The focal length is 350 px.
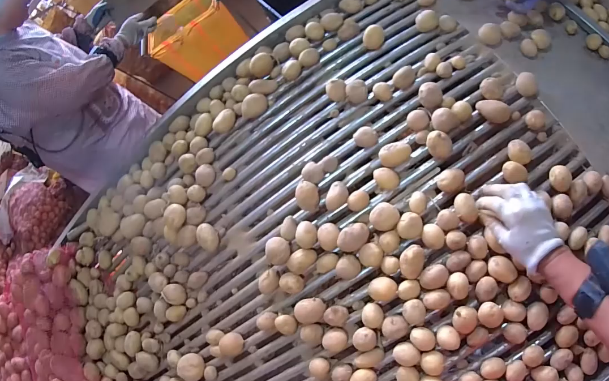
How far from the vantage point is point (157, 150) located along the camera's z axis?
0.70 metres

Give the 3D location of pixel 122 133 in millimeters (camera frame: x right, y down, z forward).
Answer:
(-511, -175, 872)

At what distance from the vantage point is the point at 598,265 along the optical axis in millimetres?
278

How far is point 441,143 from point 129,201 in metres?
0.63

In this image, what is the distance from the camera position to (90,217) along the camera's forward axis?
0.72 metres

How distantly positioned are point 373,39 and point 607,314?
0.59m

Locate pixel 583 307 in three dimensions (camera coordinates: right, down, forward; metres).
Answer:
(0.329, 0.127, 0.294)

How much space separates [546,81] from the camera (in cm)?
48.9

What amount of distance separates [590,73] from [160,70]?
5.984 feet

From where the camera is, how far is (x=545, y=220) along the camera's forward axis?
1.209 ft

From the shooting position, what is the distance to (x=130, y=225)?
25.47 inches

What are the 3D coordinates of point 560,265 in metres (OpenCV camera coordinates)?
(0.311, 0.081, 0.332)

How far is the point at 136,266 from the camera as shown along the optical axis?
649 millimetres

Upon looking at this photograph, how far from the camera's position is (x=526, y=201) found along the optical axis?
385 mm

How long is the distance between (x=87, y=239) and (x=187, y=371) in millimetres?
408

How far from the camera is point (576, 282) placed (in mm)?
310
